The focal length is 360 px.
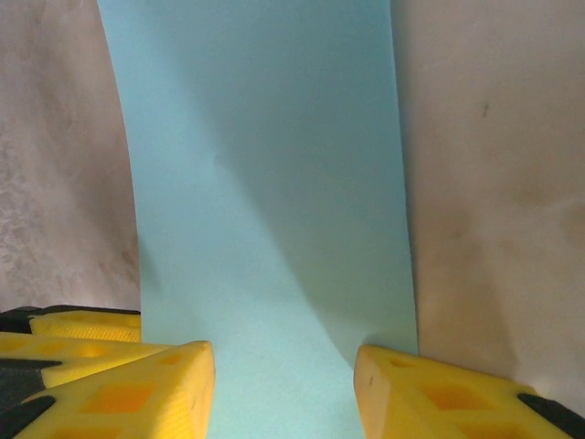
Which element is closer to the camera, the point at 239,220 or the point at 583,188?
the point at 583,188

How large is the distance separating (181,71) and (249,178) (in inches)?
1.48

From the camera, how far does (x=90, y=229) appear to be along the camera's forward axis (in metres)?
0.188

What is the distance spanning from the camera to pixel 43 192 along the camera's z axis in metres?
0.225

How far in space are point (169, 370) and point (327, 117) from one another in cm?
6.2

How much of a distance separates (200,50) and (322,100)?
41mm

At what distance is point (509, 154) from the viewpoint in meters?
0.058

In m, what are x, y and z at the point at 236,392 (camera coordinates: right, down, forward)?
(-0.020, 0.060, 0.127)

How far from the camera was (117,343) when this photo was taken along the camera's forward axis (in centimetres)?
11.4

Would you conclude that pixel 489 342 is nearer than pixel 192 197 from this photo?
Yes

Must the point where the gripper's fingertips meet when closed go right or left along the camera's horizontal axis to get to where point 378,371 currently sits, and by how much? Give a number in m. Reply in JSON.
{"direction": "right", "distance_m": 0.018}

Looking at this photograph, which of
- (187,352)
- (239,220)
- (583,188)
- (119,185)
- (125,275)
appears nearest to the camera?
(583,188)

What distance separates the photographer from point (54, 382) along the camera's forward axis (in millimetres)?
90

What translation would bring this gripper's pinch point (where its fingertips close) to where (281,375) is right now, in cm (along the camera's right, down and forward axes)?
(-0.4, 1.1, 1.7)

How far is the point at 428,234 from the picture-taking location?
0.071 meters

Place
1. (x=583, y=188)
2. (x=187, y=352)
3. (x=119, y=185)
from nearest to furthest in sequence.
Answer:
(x=583, y=188) < (x=187, y=352) < (x=119, y=185)

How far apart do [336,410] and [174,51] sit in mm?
111

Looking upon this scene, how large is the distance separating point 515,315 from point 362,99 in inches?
1.95

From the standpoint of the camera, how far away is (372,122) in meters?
0.071

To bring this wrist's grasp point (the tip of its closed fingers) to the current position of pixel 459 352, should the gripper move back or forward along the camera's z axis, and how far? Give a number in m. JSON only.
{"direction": "back", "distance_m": 0.019}

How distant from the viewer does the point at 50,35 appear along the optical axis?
15.3 centimetres

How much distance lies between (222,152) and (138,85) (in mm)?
44

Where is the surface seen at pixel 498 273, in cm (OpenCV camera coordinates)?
(3.7, 0.9, 6.5)

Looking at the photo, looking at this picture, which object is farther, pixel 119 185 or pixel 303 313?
pixel 119 185

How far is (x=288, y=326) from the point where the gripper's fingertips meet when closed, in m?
0.011

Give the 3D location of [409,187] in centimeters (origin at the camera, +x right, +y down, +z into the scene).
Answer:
(2.3, -0.7, 7.1)

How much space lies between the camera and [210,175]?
106 mm
